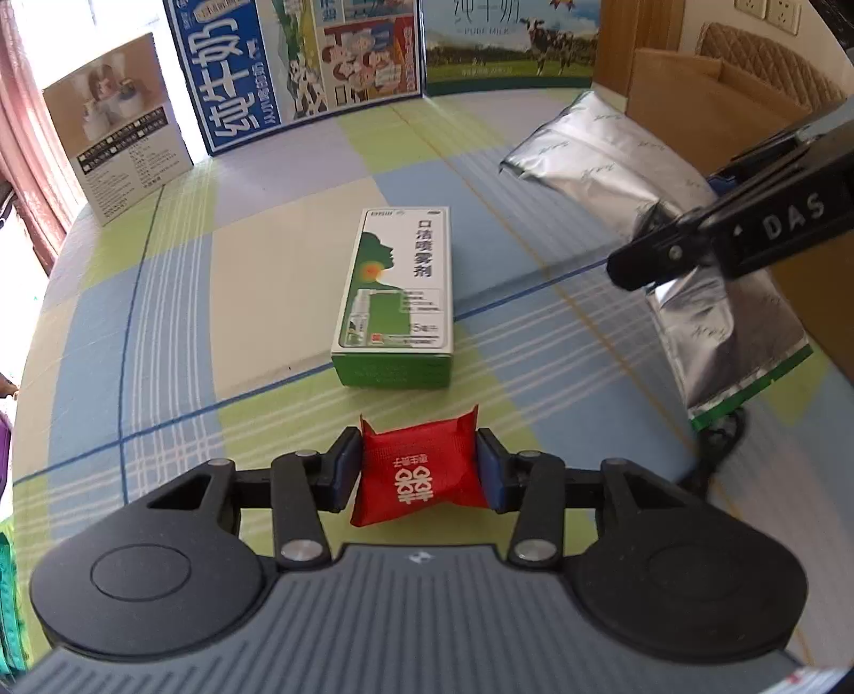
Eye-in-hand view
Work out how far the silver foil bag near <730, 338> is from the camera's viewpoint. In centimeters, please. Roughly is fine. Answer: 12 cm.
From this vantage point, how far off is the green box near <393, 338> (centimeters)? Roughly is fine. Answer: 18 cm.
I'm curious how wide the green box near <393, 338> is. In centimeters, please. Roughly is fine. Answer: 5 cm.
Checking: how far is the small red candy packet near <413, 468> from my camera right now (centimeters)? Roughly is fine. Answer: 14 cm.
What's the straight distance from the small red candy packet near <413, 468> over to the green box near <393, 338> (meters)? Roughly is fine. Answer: 0.06 m.
